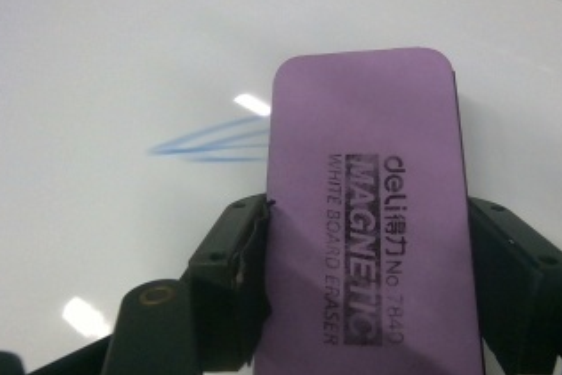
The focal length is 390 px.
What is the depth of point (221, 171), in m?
0.132
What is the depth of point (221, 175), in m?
0.132
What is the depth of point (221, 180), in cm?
13.1
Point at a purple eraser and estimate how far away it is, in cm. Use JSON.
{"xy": [369, 354], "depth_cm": 7.8}
